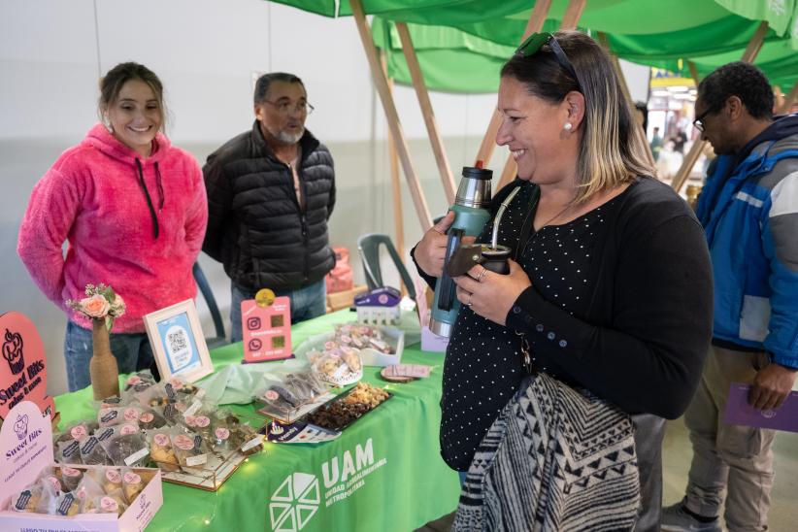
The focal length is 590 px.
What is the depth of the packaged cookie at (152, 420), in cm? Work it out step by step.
Edges: (138, 422), (166, 422)
Real size ≈ 7.0 cm
Apparent size = 166 - 138 = 28 px
Depth = focal length × real size / apparent size = 590 × 7.0 / 28 = 147.5 cm
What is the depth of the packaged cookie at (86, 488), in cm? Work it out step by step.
Edges: (88, 469), (88, 513)
Real size ≈ 8.5 cm
Apparent size = 513 - 469 = 44 px
Depth = focal length × real size / apparent size = 590 × 8.5 / 44 = 114.0 cm
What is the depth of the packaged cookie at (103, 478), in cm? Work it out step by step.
Edges: (88, 474), (121, 474)
Real size ≈ 6.7 cm
Apparent size = 121 - 88 = 33 px
Depth = focal length × real size / apparent size = 590 × 6.7 / 33 = 119.8 cm
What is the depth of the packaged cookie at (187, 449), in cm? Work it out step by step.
Edges: (172, 449), (207, 449)
Real size ≈ 7.9 cm
Apparent size = 207 - 172 = 35 px
Depth = focal length × real size / apparent size = 590 × 7.9 / 35 = 133.2 cm
